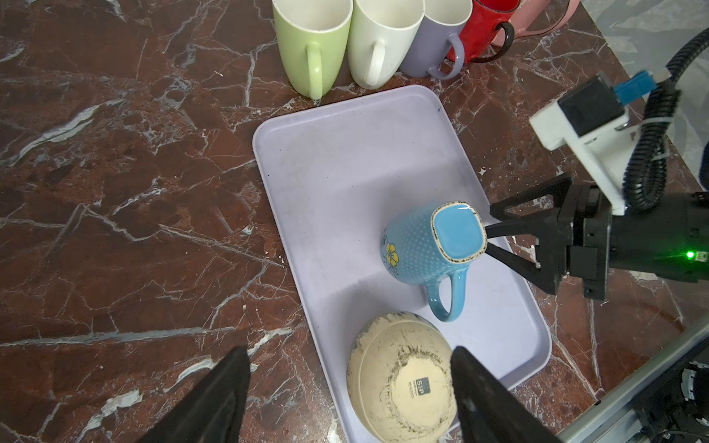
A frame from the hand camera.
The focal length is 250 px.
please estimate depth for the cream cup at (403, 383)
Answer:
approx. 19.2 cm
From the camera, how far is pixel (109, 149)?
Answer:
approx. 28.2 cm
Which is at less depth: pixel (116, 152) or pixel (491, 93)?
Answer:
pixel (116, 152)
